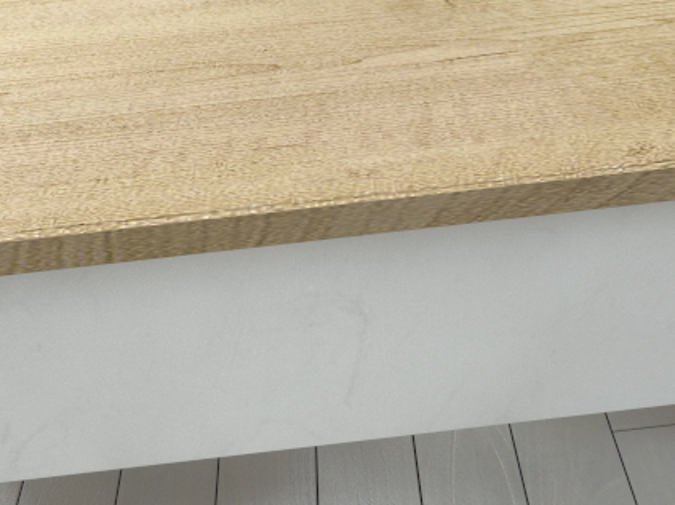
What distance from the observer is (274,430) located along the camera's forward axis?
863mm

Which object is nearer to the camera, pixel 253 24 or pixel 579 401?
pixel 579 401

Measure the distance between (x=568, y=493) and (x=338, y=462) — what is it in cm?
31

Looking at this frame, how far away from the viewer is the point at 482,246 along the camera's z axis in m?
0.81

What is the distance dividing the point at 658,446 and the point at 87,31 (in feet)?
3.51

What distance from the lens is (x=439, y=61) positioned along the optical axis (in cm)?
90

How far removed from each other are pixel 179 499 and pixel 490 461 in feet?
1.33

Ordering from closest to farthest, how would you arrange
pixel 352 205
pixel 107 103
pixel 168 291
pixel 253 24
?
pixel 352 205 < pixel 168 291 < pixel 107 103 < pixel 253 24

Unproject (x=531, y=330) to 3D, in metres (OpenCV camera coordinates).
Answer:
(0.12, 0.05, 0.83)

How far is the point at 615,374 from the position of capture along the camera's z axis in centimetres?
85

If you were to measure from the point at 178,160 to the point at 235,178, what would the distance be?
5 centimetres

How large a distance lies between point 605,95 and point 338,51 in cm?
19

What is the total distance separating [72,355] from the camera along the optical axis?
0.83m

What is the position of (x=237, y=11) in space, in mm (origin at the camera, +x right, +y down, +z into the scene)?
(-71, -173, 1027)

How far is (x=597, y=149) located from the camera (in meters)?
0.76

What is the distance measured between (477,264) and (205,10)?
0.34m

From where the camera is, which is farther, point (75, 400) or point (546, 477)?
point (546, 477)

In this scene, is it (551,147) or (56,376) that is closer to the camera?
(551,147)

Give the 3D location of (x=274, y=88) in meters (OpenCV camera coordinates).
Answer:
(-0.04, -0.10, 0.89)

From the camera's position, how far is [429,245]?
81 centimetres

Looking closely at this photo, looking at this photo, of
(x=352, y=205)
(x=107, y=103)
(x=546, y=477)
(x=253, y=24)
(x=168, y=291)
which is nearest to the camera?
(x=352, y=205)

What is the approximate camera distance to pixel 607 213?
80 cm

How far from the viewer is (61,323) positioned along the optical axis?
82cm
